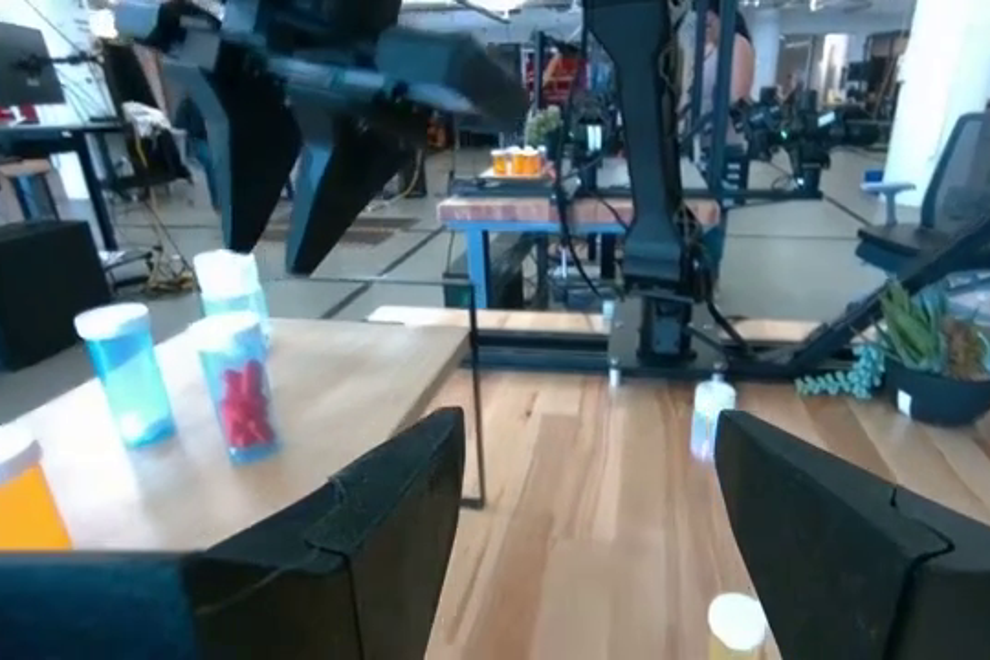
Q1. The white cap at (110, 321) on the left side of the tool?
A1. yes

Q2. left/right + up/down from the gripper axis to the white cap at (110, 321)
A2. 20.5cm left / 2.8cm down

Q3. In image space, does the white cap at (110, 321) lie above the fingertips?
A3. yes

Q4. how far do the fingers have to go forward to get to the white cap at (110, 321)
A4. 15.0cm

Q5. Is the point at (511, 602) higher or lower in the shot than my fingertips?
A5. lower

